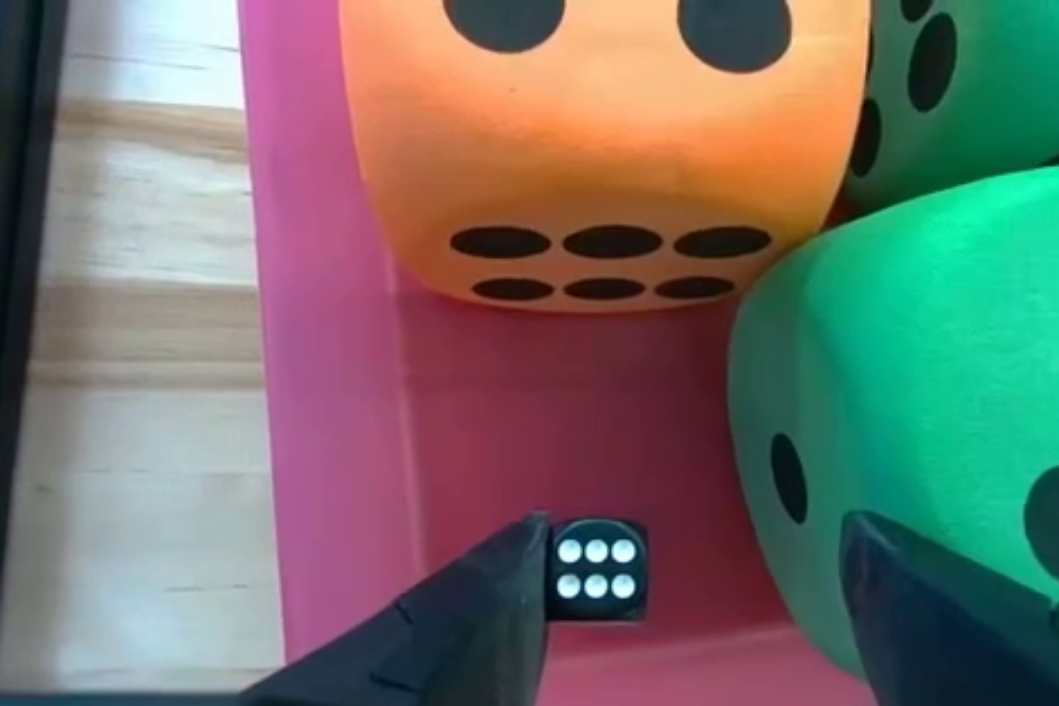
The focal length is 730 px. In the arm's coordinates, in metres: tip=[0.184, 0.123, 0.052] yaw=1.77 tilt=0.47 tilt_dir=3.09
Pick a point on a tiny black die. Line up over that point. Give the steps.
Tiny black die: at (585, 590)
Spot straight below the gripper: (644, 520)
Offset right in the image ≈ -0.018 m
Offset up in the image ≈ -0.007 m
Image right, in the arm's axes = (cos(yaw), sin(yaw)) = (cos(1.77), sin(1.77)) = (-0.198, 0.980)
Image up, in the arm's axes = (-sin(yaw), cos(yaw)) = (-0.980, -0.198)
Move = offset right × image right + offset up × image up = -0.018 × (-0.198, 0.980) + (-0.007) × (-0.980, -0.198) = (0.010, -0.016) m
Goal = tip + move = (0.184, 0.123) + (0.010, -0.016) = (0.194, 0.107) m
Distance to move = √(0.010² + (-0.016)²) = 0.019 m
Already lined up (within 0.02 m)? 0.019 < 0.02, so yes
